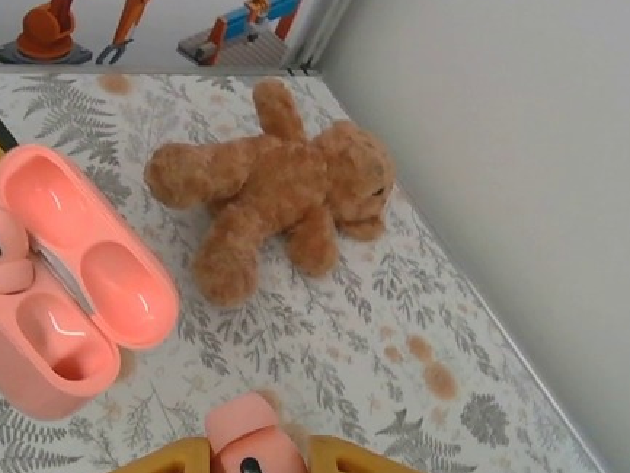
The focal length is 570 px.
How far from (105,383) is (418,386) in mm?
499

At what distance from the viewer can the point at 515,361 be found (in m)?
0.68

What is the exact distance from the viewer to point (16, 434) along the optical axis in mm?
395

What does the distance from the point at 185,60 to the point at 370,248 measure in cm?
40.3

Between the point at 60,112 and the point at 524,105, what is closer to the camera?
the point at 60,112

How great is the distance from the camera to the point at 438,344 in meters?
0.64

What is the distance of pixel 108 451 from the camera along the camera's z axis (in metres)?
0.42

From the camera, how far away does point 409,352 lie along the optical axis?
2.025 feet

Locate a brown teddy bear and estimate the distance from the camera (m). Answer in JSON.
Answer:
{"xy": [271, 195], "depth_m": 0.581}

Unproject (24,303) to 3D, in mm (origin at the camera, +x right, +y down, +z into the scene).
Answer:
(-70, 16, 131)

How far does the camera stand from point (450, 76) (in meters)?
0.79

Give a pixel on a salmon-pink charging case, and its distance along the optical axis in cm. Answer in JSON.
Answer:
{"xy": [48, 293], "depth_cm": 13.6}

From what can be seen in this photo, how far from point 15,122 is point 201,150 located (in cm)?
22.1

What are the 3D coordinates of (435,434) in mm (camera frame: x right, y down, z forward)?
(117, 193, 565)

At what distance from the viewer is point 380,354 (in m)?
0.60

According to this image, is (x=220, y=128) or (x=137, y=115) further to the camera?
(x=220, y=128)

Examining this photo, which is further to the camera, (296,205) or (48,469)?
(296,205)

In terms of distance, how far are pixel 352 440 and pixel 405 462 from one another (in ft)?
0.18

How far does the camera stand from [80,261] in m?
0.14
